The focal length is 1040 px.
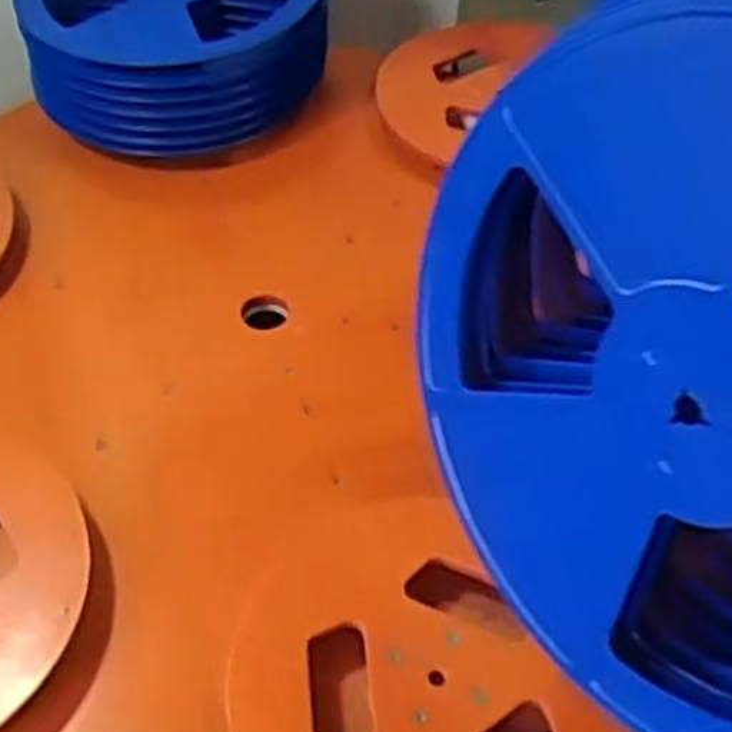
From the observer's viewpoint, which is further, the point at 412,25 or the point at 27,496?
the point at 412,25

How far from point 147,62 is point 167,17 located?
0.240 feet

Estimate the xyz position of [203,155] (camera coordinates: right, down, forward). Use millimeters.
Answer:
(-174, -226, 1102)

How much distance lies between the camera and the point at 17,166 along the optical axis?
3.371ft

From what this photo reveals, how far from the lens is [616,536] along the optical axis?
1.605 feet

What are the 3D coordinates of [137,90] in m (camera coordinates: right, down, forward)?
(-0.224, -0.271, 1.006)

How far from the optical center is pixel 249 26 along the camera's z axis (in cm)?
104.9

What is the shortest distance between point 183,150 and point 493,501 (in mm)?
671

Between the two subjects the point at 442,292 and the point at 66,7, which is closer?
the point at 442,292

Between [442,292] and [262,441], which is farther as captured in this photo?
[262,441]

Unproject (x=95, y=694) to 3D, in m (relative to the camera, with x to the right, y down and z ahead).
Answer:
(-0.185, 0.223, 0.718)

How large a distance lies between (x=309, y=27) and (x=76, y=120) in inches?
10.12

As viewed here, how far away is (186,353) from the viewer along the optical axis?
3.030 ft

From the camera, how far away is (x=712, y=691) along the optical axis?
18.76 inches

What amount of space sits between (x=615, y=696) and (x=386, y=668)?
24.0 centimetres

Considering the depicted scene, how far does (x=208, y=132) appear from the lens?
1082 millimetres

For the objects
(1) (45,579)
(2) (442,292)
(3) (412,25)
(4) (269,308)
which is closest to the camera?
(2) (442,292)

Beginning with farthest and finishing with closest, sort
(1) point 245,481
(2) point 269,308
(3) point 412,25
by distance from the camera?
1. (3) point 412,25
2. (2) point 269,308
3. (1) point 245,481

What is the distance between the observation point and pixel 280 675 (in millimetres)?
705

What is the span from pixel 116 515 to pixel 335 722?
0.23 metres

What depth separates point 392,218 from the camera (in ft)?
3.52

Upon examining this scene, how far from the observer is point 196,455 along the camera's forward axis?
84.6cm

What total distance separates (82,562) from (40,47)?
19.93 inches
